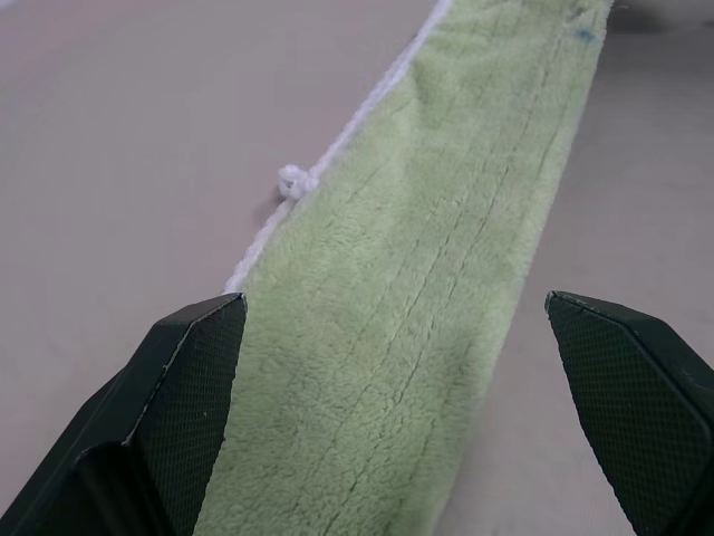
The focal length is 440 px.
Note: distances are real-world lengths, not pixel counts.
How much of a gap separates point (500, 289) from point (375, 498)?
0.246 ft

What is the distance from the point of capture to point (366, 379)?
0.413ft

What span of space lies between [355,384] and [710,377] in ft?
0.270

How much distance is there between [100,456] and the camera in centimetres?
5.6

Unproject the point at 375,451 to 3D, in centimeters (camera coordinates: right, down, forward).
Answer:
(0.5, 4.8, 11.7)

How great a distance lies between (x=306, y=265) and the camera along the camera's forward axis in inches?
6.04

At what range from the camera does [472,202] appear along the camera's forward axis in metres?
0.168

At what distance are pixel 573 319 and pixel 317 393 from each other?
70 millimetres

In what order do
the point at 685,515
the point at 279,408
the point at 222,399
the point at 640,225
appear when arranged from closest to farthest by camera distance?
the point at 685,515 → the point at 222,399 → the point at 279,408 → the point at 640,225

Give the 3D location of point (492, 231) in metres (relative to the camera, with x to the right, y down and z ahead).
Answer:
(0.049, -0.014, 0.160)

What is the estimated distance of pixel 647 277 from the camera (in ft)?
0.544

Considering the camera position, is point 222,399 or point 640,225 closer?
point 222,399

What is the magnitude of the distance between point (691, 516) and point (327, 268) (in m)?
0.111

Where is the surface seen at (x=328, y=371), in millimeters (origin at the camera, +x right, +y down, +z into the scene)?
(-8, 29, 128)

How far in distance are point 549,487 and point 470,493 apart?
0.081ft

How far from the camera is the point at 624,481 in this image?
73 millimetres

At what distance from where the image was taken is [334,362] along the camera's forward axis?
12.9cm

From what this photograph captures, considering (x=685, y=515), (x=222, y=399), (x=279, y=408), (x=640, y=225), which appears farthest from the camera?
(x=640, y=225)

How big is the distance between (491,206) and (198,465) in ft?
0.443

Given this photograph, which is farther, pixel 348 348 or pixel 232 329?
pixel 348 348

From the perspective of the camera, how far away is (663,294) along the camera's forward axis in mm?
161

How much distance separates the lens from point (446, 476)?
120mm
